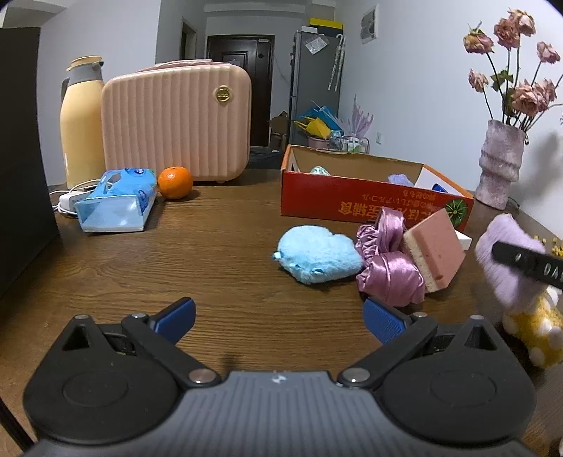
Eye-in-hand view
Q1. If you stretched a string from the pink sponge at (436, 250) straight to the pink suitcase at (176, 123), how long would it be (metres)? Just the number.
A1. 0.460

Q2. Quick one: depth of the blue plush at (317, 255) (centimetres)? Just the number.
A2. 24.9

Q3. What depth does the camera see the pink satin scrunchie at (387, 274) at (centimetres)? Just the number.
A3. 21.2

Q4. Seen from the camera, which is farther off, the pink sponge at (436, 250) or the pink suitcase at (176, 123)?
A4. pink suitcase

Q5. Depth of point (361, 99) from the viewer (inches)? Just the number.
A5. 82.9

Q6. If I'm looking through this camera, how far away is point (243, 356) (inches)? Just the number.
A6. 7.2

